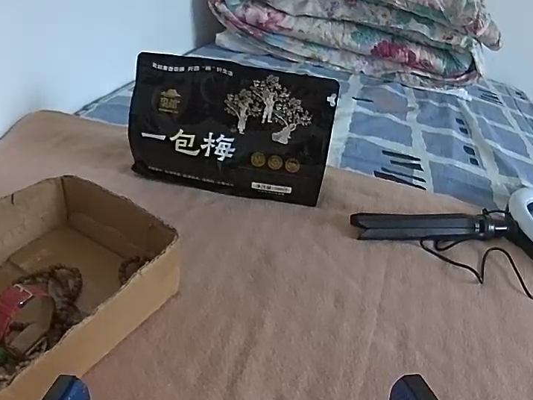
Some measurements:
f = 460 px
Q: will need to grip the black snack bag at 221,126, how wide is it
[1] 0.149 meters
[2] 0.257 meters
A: [1] 0.149 meters
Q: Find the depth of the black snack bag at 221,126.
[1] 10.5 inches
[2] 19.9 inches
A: [2] 19.9 inches
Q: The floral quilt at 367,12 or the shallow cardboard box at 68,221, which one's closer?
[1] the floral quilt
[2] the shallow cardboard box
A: [2] the shallow cardboard box
